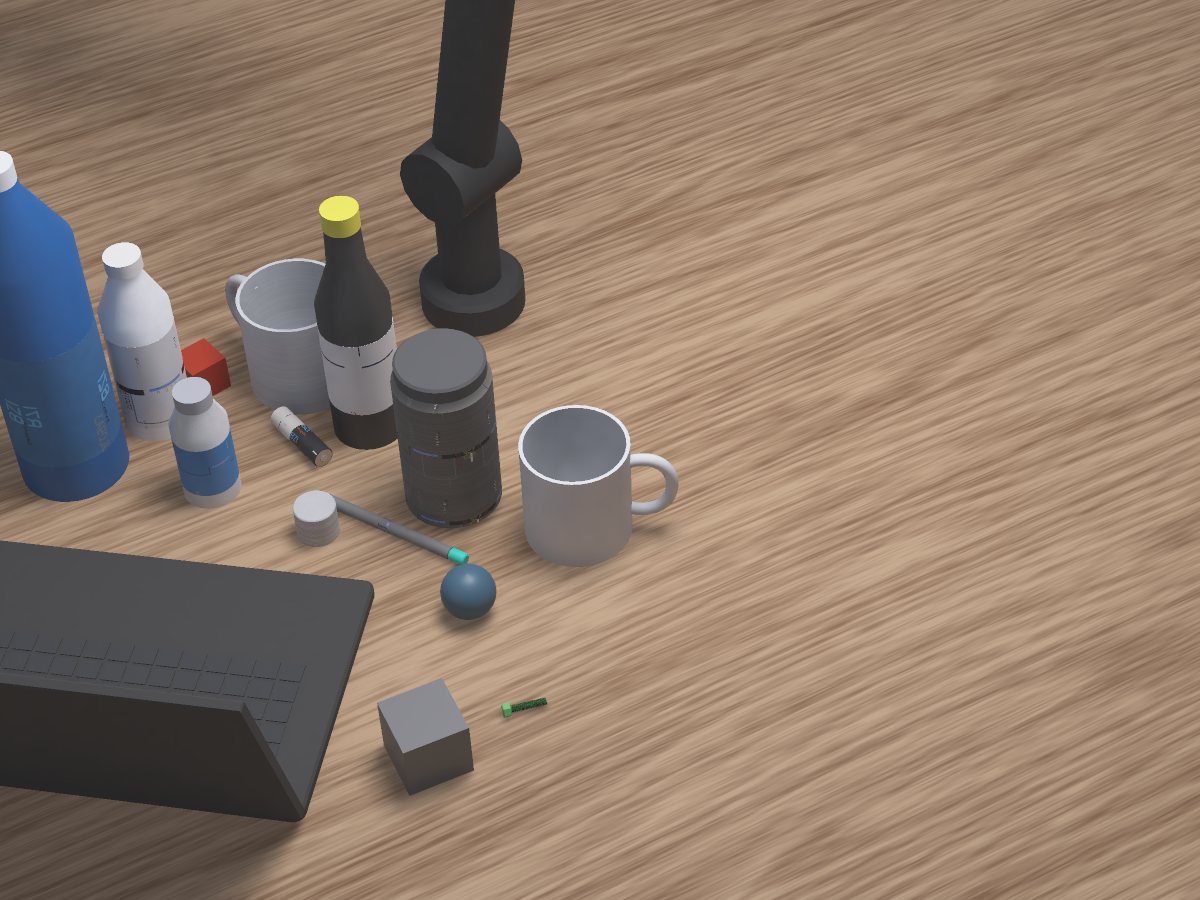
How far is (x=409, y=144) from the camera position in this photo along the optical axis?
83.75 inches

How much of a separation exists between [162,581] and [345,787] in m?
0.245

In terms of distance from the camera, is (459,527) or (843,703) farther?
(459,527)

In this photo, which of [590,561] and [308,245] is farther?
[308,245]

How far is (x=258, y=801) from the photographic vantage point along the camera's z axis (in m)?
1.553

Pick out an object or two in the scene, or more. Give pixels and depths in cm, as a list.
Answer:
- cylinder (316, 518): 174.8 cm
- jar (446, 428): 169.1 cm

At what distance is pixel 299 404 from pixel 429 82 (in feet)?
1.540

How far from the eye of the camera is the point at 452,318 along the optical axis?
1.918m

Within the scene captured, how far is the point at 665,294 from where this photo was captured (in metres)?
1.967

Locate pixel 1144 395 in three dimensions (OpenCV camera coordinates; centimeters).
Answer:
(45.3, -4.5, 186.1)

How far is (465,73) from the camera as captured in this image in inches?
68.42

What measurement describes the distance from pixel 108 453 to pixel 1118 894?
852 millimetres

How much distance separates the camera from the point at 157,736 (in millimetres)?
1464

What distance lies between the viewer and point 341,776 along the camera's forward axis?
5.285 ft

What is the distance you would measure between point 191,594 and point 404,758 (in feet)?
0.846

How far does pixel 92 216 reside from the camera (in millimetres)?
2065

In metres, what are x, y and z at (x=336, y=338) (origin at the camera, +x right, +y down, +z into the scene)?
(-0.207, -0.088, 1.757)
